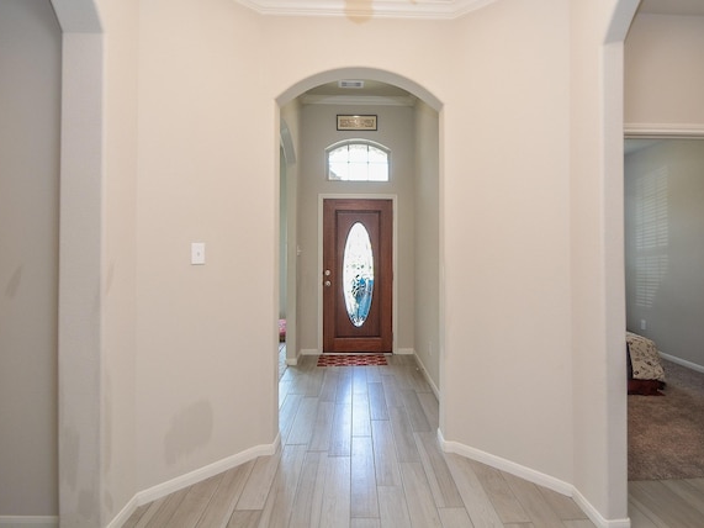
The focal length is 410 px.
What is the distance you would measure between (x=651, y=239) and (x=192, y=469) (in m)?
5.98

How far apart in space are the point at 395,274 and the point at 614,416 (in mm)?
3541

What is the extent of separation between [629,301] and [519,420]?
4.72 meters

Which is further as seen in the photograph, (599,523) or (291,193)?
(291,193)

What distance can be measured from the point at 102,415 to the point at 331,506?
1.14 metres

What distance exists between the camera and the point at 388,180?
208 inches

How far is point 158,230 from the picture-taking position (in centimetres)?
208

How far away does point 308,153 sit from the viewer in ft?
17.2

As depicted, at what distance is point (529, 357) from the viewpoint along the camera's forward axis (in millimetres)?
2241

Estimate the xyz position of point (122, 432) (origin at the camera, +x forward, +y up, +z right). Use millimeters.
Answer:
(1907, -784, -1068)

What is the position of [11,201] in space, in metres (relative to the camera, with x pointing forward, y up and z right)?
(1.82, 0.28, -1.51)

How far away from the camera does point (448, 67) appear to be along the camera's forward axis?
8.49 feet

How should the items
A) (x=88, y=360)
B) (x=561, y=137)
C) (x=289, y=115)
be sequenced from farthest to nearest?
(x=289, y=115)
(x=561, y=137)
(x=88, y=360)

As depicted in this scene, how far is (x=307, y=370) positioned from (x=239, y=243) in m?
2.47

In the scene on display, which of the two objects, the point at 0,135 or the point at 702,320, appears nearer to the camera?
the point at 0,135

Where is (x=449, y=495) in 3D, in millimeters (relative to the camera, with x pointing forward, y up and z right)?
(2085, -1187, 501)

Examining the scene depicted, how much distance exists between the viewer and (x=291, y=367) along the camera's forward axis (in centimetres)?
468

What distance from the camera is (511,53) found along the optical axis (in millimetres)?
2330

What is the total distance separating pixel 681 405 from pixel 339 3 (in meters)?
4.11

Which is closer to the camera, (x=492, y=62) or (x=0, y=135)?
(x=0, y=135)

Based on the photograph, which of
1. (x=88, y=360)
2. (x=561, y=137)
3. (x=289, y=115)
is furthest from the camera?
(x=289, y=115)

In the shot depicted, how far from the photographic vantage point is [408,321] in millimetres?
5309

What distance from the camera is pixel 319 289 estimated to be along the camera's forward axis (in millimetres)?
5259
